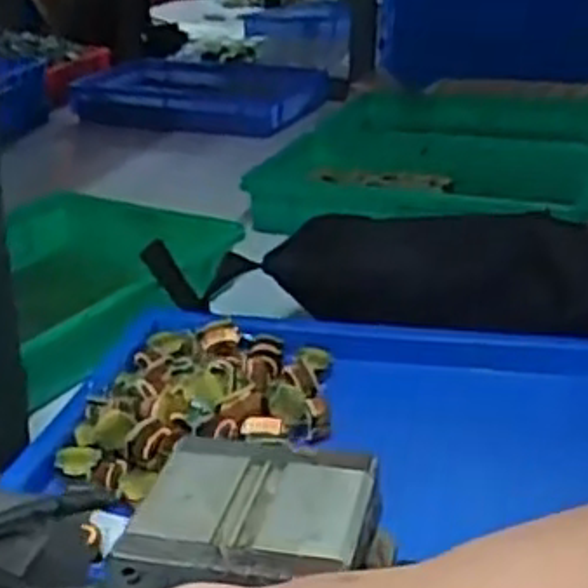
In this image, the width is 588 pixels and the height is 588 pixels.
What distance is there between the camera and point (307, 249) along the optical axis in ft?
2.59

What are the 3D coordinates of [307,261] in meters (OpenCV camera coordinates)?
(0.010, -0.025, 0.787)

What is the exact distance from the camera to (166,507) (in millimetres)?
399

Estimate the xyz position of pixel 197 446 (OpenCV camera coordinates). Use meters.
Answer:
(-0.044, 0.069, 0.445)

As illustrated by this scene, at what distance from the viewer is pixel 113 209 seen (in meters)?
1.00

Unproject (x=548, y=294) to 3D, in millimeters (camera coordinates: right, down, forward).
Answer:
(204, 1, 810)

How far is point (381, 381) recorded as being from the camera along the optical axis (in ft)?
2.56

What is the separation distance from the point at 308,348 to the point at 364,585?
0.49m

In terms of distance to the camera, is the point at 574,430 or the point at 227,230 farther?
the point at 227,230

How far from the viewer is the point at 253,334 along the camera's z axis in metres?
0.79

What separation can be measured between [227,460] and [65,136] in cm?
117.2

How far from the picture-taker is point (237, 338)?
30.25 inches

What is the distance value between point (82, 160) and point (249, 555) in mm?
1194

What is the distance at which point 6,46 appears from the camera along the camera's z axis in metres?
1.70

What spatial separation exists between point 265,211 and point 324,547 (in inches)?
27.66

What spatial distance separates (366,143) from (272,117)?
19.2 cm

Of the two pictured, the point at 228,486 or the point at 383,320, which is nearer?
the point at 228,486

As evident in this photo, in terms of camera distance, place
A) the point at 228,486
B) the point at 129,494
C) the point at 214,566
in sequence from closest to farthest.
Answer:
the point at 214,566 → the point at 228,486 → the point at 129,494

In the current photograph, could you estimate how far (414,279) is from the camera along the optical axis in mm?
773

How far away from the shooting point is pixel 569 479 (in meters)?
0.79

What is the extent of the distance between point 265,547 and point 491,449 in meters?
0.44

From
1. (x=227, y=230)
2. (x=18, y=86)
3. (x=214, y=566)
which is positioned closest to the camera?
(x=214, y=566)
